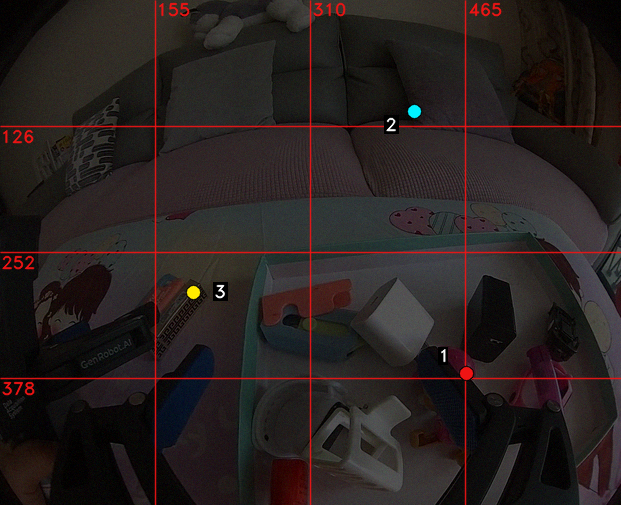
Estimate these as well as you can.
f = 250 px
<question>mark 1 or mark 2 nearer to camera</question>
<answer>mark 1</answer>
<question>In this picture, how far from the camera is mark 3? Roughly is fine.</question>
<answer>202 millimeters</answer>
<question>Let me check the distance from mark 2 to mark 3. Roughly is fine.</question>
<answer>750 millimeters</answer>
